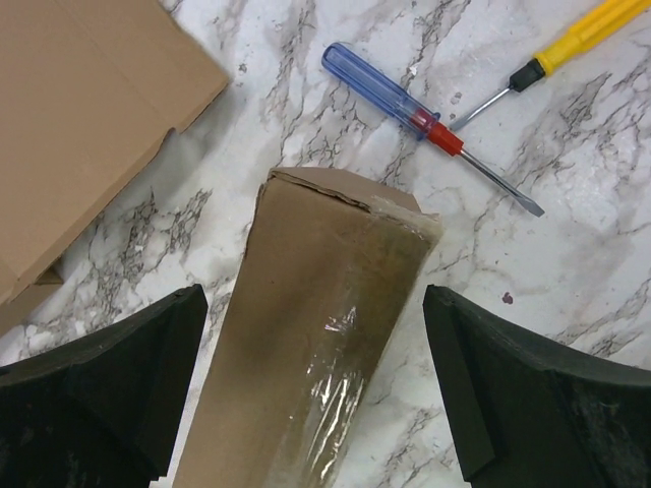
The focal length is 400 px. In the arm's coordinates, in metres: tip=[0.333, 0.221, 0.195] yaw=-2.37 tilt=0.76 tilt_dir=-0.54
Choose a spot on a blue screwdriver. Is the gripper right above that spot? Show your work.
Blue screwdriver: pixel (381, 92)
Where the gripper would land: (313, 299)
Gap right in the image ≈ 0.006 m
Gap up in the image ≈ 0.110 m
Image right, in the arm's axes = (cos(yaw), sin(yaw)) = (cos(-2.37), sin(-2.37)) = (-0.717, -0.697)
Image up, in the arm's axes = (-sin(yaw), cos(yaw)) = (0.697, -0.717)
Move = gap right · image right + gap up · image up = 0.006 · (-0.717, -0.697) + 0.110 · (0.697, -0.717) = (0.072, -0.083) m
Goal = tip + move = (0.333, 0.221) + (0.072, -0.083) = (0.405, 0.138) m
Distance to move = √(0.072² + (-0.083)²) = 0.110 m
Lined up (within 0.02 m)? 0.110 ≥ 0.02, so no
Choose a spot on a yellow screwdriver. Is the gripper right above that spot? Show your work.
Yellow screwdriver: pixel (585, 36)
Where the gripper would land: (313, 299)
Gap right in the image ≈ 0.136 m
Gap up in the image ≈ 0.137 m
Image right, in the arm's axes = (cos(yaw), sin(yaw)) = (cos(-2.37), sin(-2.37)) = (-0.717, -0.697)
Image up, in the arm's axes = (-sin(yaw), cos(yaw)) = (0.697, -0.717)
Move = gap right · image right + gap up · image up = 0.136 · (-0.717, -0.697) + 0.137 · (0.697, -0.717) = (-0.002, -0.193) m
Goal = tip + move = (0.333, 0.221) + (-0.002, -0.193) = (0.331, 0.028) m
Distance to move = √((-0.002)² + (-0.193)²) = 0.193 m
Lined up (within 0.02 m)? 0.193 ≥ 0.02, so no
